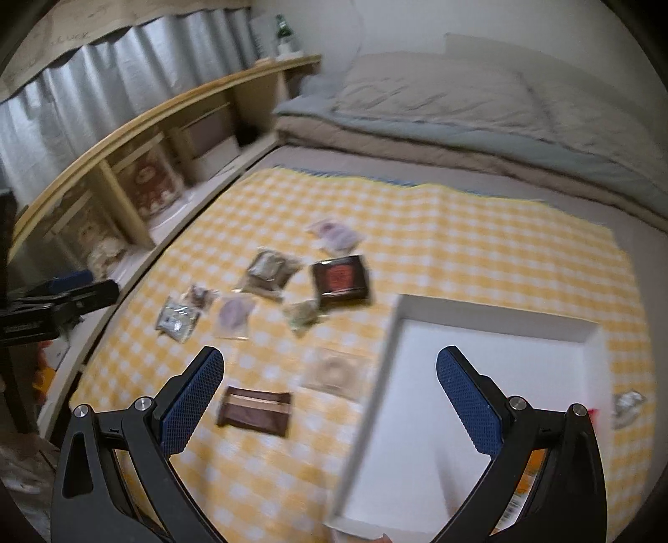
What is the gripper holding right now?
Nothing

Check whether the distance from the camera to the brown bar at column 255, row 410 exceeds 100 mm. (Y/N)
Y

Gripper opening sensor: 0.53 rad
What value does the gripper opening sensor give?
The gripper opening sensor reads 0.53 rad.

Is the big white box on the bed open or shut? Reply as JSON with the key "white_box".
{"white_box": "open"}

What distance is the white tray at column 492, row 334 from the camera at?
272 mm

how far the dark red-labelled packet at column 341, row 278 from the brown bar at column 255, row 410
207 mm

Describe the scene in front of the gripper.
A yellow and white checked cloth is spread over a bed, with several small wrapped packets and a white box on it. Pillows and folded bedding lie at the far end. Wooden shelving with framed pictures of stuffed toys runs along the left side, next to a grey-blue curtain.

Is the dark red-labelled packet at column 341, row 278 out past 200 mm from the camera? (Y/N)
Y

